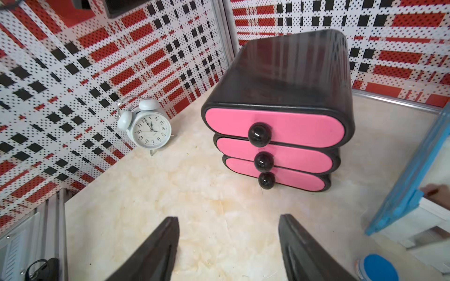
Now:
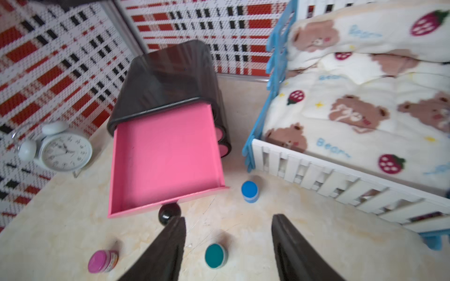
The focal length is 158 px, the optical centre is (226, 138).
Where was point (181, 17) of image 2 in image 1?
[290, 11]
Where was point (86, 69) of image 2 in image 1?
[182, 55]
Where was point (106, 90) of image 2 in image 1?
[192, 79]
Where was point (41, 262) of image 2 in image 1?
[109, 229]
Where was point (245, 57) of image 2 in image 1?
[364, 65]
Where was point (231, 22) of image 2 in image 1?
[363, 18]
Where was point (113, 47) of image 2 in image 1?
[209, 39]
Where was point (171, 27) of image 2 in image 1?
[273, 23]
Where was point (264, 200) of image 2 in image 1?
out of view
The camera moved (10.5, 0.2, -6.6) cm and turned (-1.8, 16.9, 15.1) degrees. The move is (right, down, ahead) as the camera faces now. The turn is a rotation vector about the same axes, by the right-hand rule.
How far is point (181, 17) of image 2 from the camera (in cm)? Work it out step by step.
Match in image 1: (290, 11)
Lens distortion: small, but non-square pixels can throw off triangulation
Depth ≈ 53.5 cm
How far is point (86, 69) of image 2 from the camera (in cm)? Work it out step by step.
Match in image 1: (182, 55)
Lens distortion: small, but non-square pixels can throw off triangulation
Depth ≈ 55.1 cm
